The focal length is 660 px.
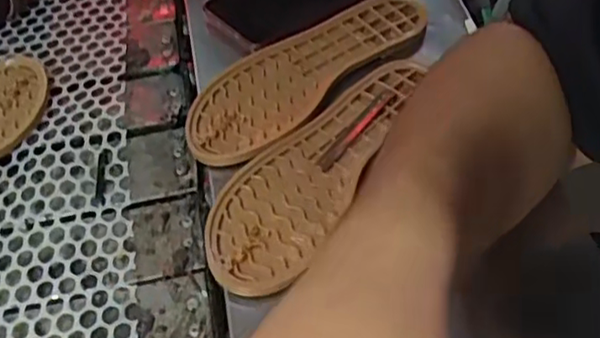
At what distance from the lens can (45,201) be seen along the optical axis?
489 millimetres

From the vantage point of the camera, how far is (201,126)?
19.89 inches

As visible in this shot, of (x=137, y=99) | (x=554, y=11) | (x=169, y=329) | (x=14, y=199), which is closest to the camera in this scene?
(x=554, y=11)

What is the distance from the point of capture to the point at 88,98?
554 millimetres

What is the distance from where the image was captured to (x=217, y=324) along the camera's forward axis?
0.430m

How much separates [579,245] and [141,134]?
36.4 centimetres

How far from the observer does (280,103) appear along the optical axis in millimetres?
517

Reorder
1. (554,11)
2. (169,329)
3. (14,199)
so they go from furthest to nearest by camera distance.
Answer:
(14,199)
(169,329)
(554,11)

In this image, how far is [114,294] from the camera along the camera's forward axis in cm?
44.8

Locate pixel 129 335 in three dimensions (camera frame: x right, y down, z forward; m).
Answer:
(-0.109, 0.107, 0.427)

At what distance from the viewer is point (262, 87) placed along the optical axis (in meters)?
0.534

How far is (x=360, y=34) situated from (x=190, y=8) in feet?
0.528

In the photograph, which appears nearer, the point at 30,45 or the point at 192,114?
the point at 192,114

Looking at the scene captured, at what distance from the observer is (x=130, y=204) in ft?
1.626

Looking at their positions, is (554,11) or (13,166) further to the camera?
(13,166)

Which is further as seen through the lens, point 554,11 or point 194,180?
point 194,180

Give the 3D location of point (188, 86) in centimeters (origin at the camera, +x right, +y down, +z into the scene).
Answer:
(-9.6, -7.1, 57.7)

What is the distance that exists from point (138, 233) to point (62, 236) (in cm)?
5.2

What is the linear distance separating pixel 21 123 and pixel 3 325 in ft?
0.571

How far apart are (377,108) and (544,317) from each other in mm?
193

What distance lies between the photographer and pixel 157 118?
21.28 inches

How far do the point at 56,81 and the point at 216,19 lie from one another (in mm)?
146

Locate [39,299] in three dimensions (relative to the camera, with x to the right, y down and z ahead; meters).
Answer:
(-0.173, 0.087, 0.446)
